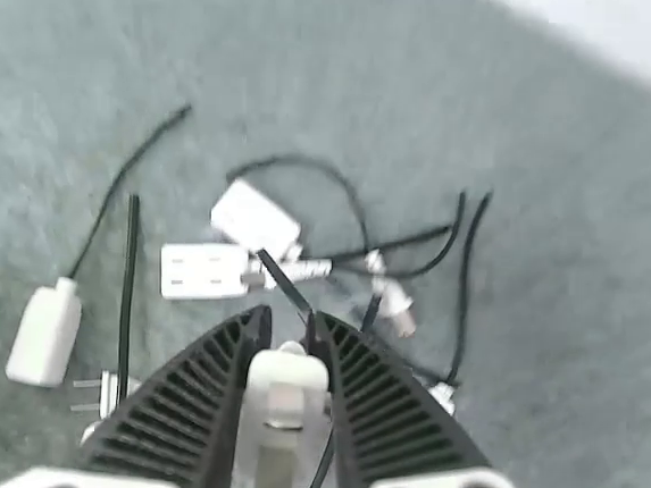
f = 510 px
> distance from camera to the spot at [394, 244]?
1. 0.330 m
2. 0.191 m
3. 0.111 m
1.
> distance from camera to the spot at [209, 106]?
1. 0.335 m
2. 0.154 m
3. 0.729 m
1.
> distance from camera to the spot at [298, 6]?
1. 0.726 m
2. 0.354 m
2.
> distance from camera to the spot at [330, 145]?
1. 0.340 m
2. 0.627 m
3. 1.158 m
1.
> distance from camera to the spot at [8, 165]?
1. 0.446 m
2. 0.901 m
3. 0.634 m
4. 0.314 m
4.
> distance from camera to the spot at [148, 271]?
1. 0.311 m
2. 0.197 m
1.
